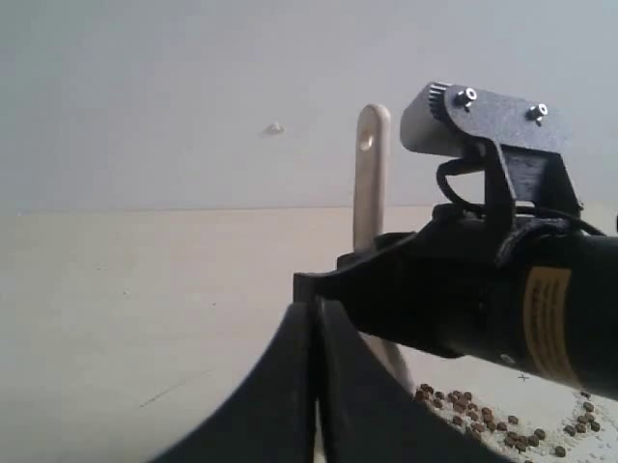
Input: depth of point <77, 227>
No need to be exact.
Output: 0.61 m
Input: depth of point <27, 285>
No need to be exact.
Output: 0.49 m
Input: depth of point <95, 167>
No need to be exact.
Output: 0.64 m
